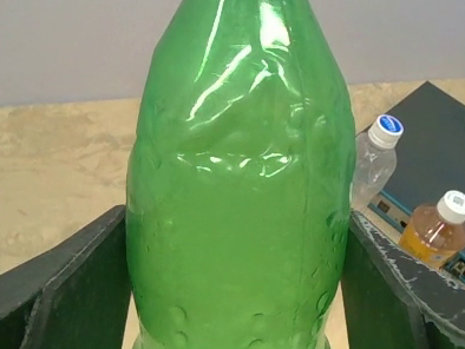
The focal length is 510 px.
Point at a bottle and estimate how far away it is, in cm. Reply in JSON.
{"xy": [242, 157], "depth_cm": 10.7}
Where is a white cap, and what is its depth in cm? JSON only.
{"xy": [454, 206], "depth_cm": 50.7}
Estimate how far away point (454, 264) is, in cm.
65.7
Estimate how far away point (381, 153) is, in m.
0.538
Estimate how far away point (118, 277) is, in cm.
12.4
